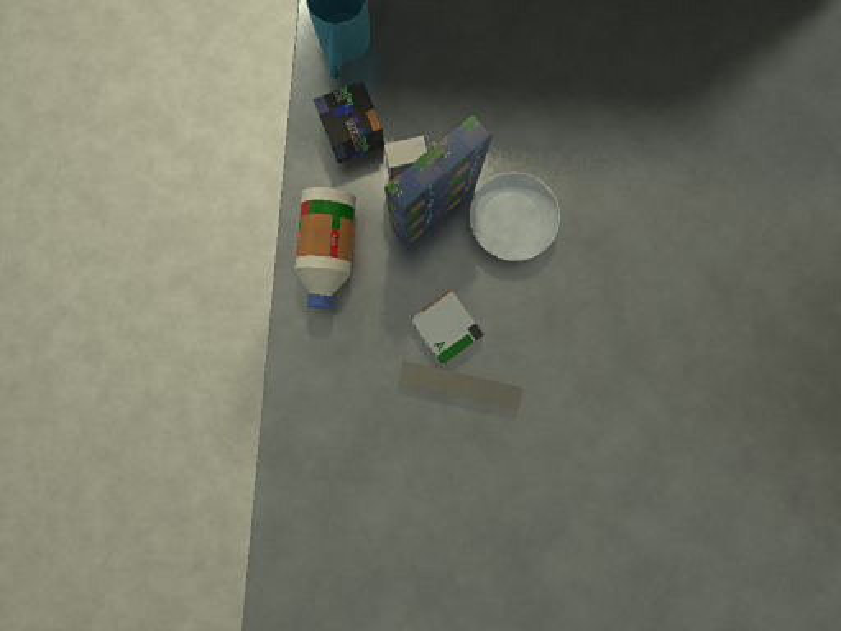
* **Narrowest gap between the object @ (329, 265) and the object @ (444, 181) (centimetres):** 4.3
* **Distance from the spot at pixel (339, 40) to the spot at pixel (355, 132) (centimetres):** 11.9
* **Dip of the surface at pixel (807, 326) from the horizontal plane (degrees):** 0
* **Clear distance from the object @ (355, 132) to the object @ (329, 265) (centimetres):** 5.3
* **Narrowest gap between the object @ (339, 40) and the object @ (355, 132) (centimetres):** 2.3
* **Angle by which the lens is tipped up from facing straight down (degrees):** 6
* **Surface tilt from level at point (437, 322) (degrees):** 0
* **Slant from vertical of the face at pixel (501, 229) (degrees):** 90
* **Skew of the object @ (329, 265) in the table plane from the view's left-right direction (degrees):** 86
